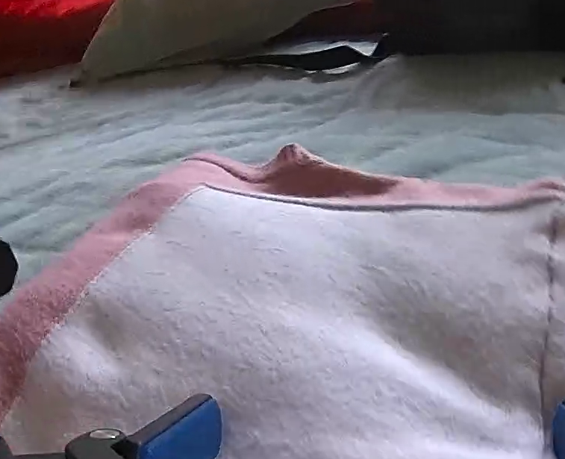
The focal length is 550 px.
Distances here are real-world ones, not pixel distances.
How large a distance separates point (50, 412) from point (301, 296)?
0.10 meters

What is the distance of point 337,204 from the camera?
0.25 m

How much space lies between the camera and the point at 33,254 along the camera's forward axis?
0.34m

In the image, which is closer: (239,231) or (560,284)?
(560,284)

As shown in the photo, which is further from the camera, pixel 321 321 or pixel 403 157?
pixel 403 157

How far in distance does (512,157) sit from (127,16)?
0.66 m

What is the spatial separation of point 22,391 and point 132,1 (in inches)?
30.39

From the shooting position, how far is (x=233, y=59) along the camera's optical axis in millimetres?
727

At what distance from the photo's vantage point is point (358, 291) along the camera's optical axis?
19.3 centimetres

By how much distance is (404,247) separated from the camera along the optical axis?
20.9 cm

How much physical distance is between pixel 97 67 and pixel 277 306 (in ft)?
2.42

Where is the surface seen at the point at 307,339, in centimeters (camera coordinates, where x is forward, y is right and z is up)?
(17.2, 0.8, -3.5)

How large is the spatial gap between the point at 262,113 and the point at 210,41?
0.996ft

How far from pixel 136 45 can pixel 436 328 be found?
2.427ft

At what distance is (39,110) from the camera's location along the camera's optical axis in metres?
0.71

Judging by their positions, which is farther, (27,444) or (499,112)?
(499,112)

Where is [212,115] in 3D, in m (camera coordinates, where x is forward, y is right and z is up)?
(0.536, -0.071, 0.111)

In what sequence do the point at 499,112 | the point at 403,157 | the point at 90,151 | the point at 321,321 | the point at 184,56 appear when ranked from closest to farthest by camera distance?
1. the point at 321,321
2. the point at 403,157
3. the point at 499,112
4. the point at 90,151
5. the point at 184,56

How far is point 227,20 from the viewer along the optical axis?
0.74 meters

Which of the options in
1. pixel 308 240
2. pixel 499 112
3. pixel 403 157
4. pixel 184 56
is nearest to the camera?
pixel 308 240

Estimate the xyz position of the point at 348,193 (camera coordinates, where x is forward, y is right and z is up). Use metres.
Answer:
(0.281, 0.033, 0.018)

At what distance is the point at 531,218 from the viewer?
0.649ft

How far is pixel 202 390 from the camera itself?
0.16 meters
